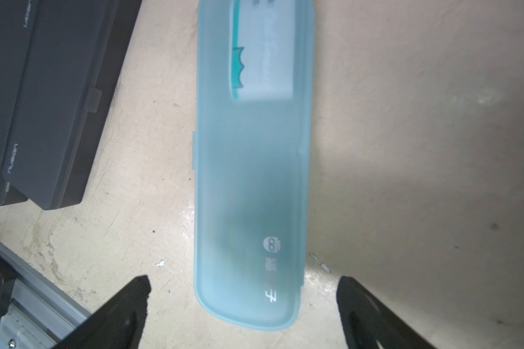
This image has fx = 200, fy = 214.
Please give the three-axis offset from the jaws to the light blue case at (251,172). In inches, please. Positive means left and up and forward.
(-0.2, 1.3, 2.2)

